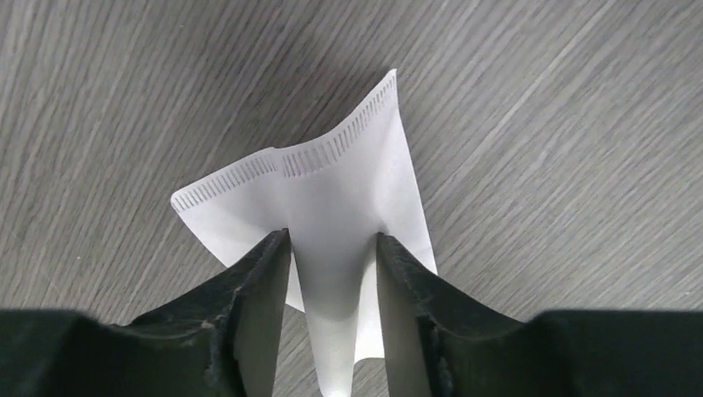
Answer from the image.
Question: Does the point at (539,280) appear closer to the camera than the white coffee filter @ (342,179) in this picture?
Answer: No

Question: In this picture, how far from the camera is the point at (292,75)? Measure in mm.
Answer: 129 mm

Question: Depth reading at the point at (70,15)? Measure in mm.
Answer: 121 mm

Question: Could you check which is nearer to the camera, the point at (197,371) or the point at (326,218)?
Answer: The point at (197,371)

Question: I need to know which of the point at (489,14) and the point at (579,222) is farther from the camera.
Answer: The point at (579,222)

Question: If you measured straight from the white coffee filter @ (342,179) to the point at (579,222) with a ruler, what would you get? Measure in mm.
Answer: 85 mm

